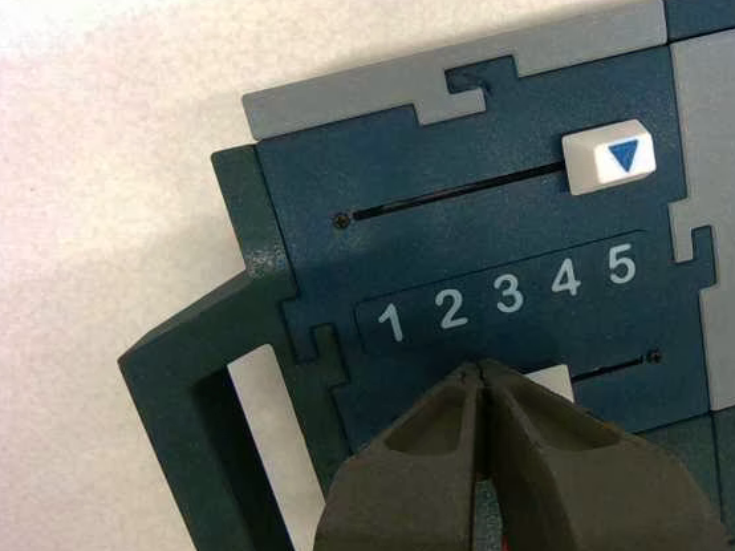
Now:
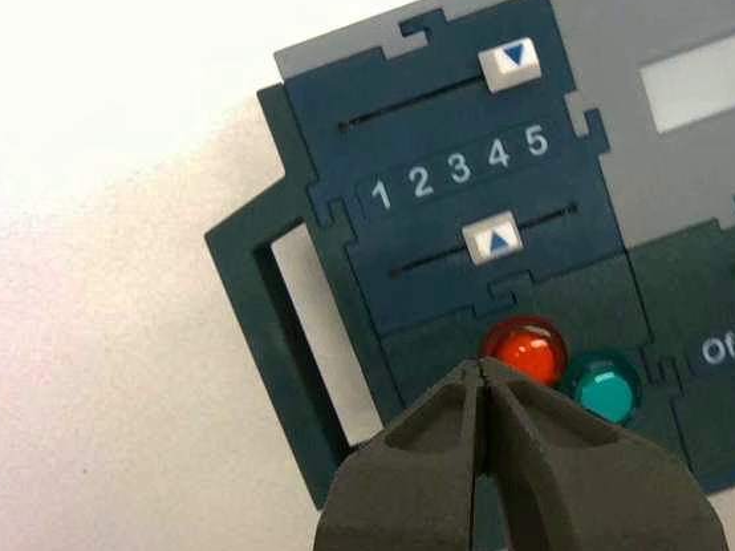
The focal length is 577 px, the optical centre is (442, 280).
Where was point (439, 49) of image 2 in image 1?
[502, 118]
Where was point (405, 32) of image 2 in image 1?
[453, 86]
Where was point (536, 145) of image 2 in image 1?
[620, 270]
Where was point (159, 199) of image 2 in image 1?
[66, 228]
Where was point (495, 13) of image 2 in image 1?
[591, 73]
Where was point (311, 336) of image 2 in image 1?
[265, 414]
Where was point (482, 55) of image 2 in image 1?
[569, 139]
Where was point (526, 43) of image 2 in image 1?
[641, 135]
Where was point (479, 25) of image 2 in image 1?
[565, 89]
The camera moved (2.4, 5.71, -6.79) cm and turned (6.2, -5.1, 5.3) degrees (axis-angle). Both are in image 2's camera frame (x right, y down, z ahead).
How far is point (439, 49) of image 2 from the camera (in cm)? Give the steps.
In image 1: (502, 118)
Lens distortion: small
Without the rotation = (502, 118) rotated by (-6.2, 5.1, -5.3) degrees = (540, 175)
Disparity in y = 175 − 49 = 126 px
Pixels from centre = 175 − 280 = -105 px
Depth = (focal length × move down − pixels from centre × move ahead) ÷ disparity = (577 × 5.71 − (-105) × (-6.79)) ÷ 126 = (3294.67 − 712.95) ÷ 126 = 2581.72 ÷ 126 = 20.5 cm
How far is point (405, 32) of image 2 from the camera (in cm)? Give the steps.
In image 1: (453, 86)
Lens distortion: small
Without the rotation = (453, 86) rotated by (-6.2, 5.1, -5.3) degrees = (489, 150)
Disparity in y = 150 − 32 = 118 px
Pixels from centre = 150 − 280 = -130 px
Depth = (focal length × move down − pixels from centre × move ahead) ÷ disparity = (577 × 5.71 − (-130) × (-6.79)) ÷ 118 = (3294.67 − 882.7) ÷ 118 = 2411.97 ÷ 118 = 20.4 cm
